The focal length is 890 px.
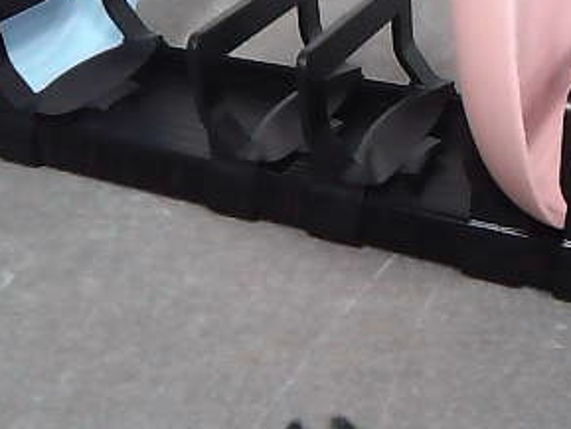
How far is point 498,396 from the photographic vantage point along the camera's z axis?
0.29 meters

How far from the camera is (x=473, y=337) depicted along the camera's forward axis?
31.4cm

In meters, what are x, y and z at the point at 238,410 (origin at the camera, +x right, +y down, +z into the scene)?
(-0.015, 0.064, 0.291)

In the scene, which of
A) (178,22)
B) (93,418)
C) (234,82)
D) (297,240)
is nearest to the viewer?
(93,418)

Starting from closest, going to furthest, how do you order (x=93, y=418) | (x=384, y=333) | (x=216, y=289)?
(x=93, y=418) → (x=384, y=333) → (x=216, y=289)

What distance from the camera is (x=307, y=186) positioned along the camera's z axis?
1.199ft

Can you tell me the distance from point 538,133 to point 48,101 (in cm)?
24.0

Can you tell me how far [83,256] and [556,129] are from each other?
19.9 cm

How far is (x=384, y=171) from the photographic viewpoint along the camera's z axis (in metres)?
0.38

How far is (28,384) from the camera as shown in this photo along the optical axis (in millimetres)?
309

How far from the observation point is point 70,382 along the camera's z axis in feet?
1.01

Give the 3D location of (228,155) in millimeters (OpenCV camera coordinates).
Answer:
(-25, -25, 385)

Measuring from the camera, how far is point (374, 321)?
325 millimetres

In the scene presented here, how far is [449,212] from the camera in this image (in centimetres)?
34.1

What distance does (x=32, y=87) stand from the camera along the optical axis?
1.509 feet

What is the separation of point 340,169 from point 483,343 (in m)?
0.10

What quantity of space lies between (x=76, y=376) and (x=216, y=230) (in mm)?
97

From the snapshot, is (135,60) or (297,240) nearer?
(297,240)

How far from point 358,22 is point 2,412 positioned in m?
0.21

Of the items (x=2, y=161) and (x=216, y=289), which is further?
(x=2, y=161)

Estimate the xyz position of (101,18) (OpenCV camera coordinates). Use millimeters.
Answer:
(-101, -108, 500)

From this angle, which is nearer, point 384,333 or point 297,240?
point 384,333

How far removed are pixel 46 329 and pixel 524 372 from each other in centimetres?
17.3
